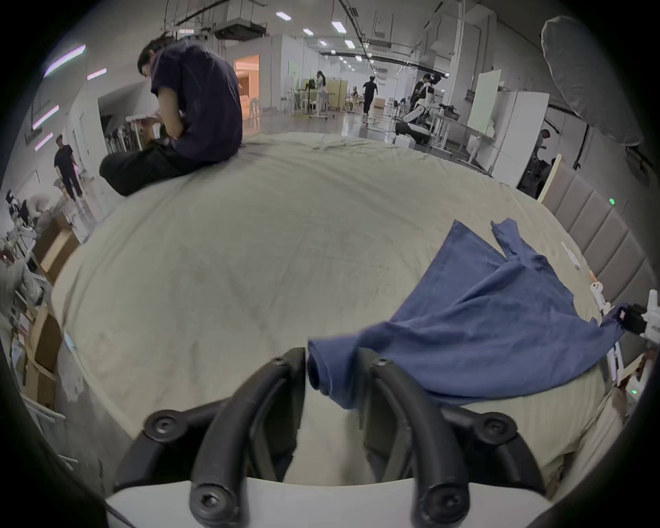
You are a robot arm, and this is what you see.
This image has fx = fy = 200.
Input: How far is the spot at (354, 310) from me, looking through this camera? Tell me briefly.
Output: 21.7 centimetres from the camera.
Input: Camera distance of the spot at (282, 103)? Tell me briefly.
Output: Roughly 475.1 centimetres.
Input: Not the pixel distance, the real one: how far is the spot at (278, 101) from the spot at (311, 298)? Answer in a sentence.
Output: They're about 711.9 centimetres apart.
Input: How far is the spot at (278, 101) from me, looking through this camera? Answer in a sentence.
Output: That's 470.1 centimetres.
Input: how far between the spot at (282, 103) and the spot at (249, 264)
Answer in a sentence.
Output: I'd say 699.1 centimetres.
